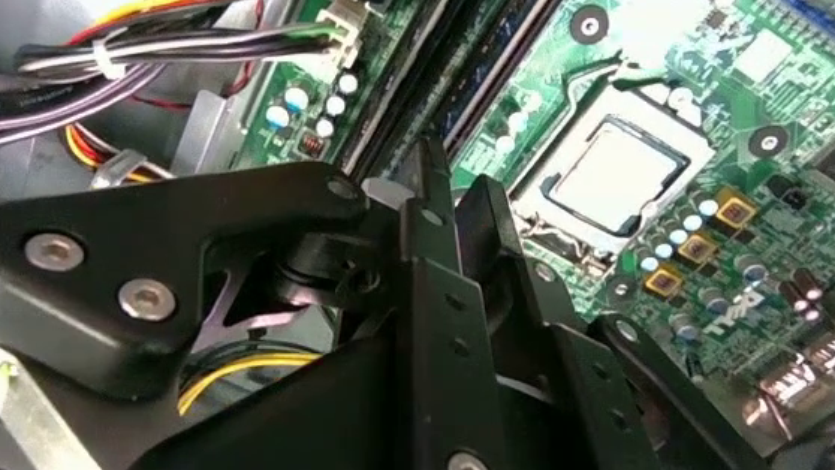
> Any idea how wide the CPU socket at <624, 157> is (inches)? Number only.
2.1
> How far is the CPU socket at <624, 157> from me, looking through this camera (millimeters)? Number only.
201
